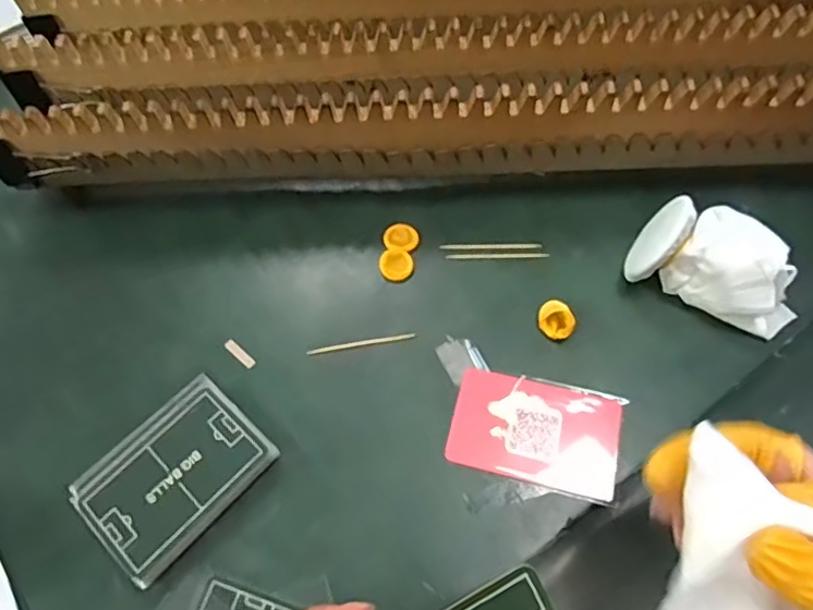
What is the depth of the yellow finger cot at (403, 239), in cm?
39.3
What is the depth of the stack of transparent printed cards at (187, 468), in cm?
32.6
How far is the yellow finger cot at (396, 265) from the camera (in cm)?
38.3
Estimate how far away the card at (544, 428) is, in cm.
33.4
